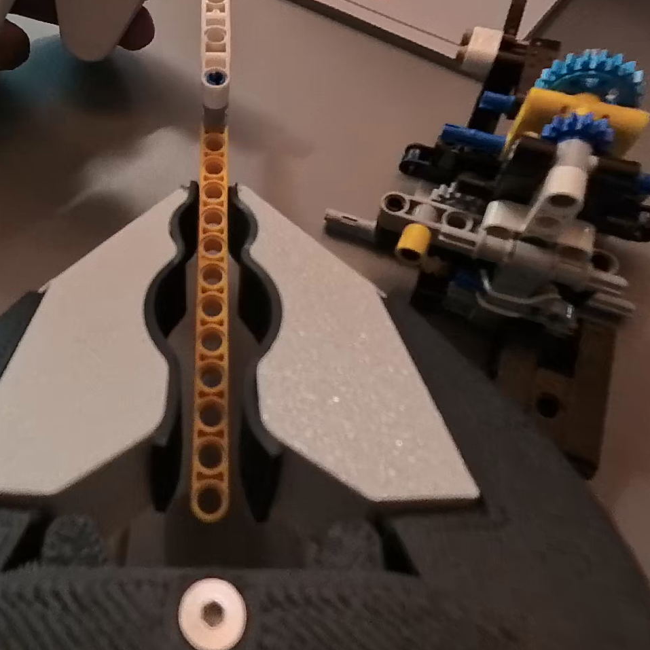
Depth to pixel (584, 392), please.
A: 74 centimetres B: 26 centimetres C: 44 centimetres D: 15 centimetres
D
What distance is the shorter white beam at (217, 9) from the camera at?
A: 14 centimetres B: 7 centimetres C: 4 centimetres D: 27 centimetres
A
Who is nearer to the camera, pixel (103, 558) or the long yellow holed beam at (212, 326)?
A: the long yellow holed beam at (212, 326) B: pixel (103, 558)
B
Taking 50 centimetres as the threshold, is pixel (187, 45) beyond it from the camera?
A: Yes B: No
B
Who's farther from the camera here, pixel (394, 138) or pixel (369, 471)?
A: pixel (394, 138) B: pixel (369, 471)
A
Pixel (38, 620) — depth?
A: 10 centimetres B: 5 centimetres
B
